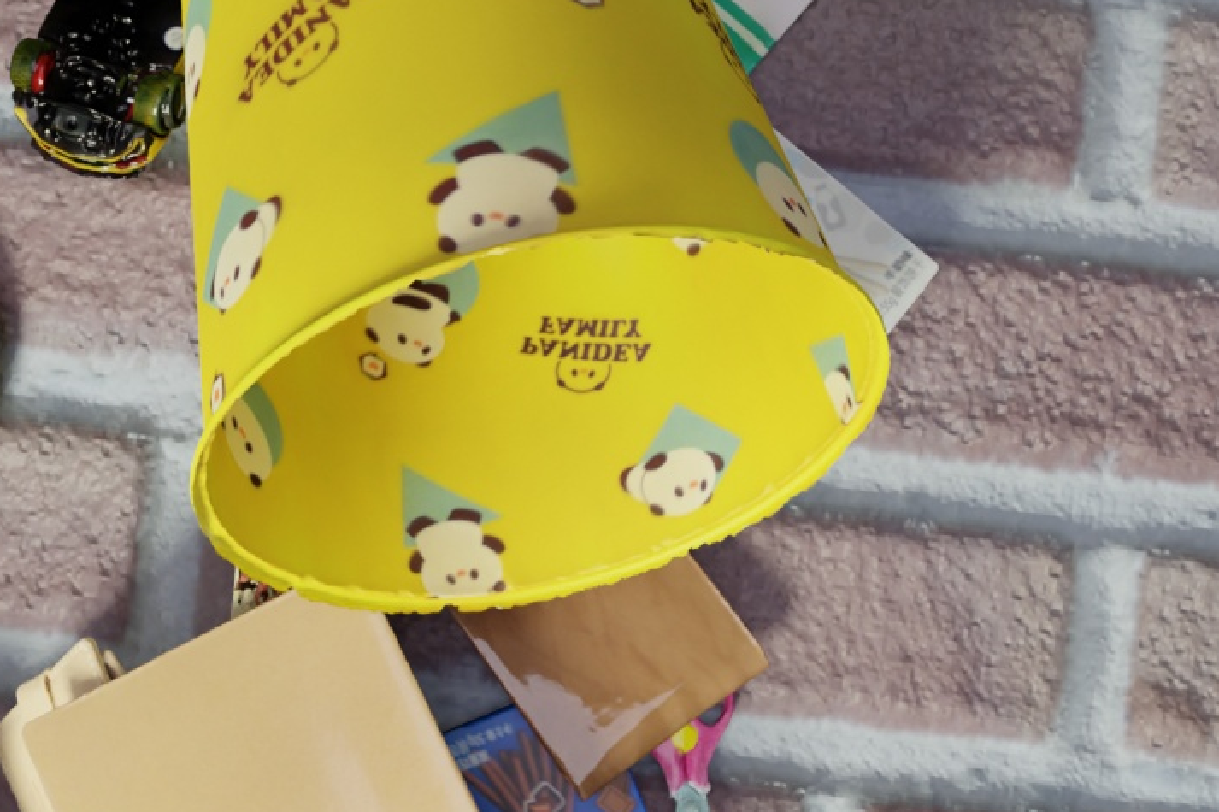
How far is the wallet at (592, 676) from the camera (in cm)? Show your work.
Edges: (519, 709), (706, 574)
True size ≈ 9.8 cm
Size in pixels = √((706 - 519)² + (709 - 574)²) = 231 px
Focal length ≈ 1570 px
Depth = focal length × true size / size in pixels = 1570 × 9.8 / 231 = 66.6 cm
